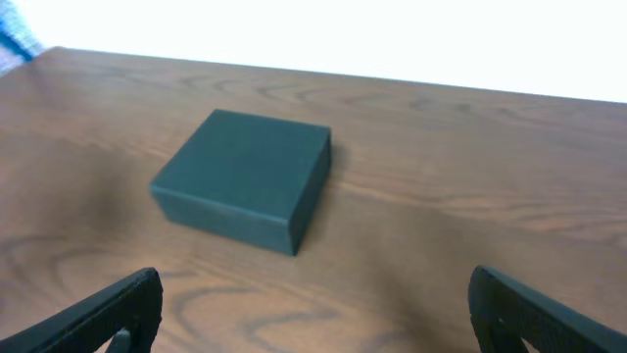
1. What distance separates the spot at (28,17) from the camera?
~0.902 m.
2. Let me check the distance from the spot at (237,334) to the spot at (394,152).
~0.369 m.
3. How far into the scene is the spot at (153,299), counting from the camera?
~0.093 m.
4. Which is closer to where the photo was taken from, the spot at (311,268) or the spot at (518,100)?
The spot at (311,268).
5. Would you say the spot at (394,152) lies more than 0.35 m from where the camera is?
Yes.
